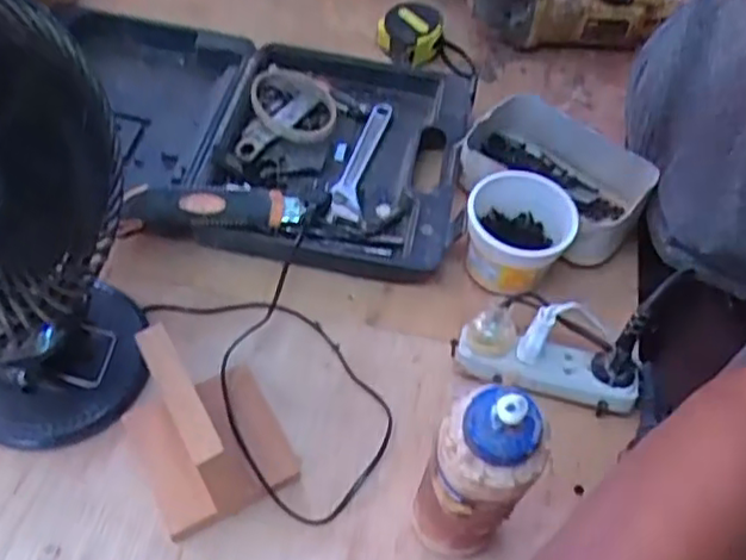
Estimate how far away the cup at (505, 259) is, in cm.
66.4
